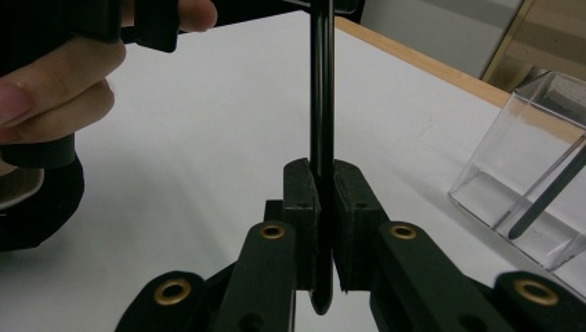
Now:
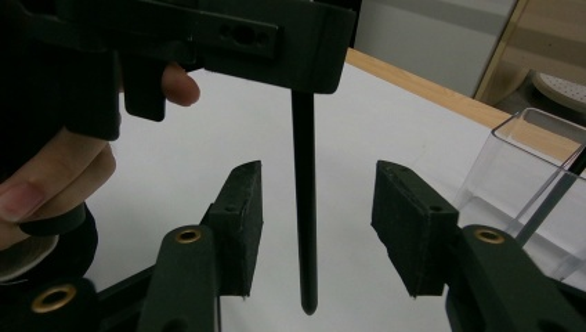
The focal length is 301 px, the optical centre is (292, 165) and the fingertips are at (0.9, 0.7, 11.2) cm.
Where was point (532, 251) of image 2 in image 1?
[541, 229]
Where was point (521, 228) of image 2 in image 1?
[530, 206]
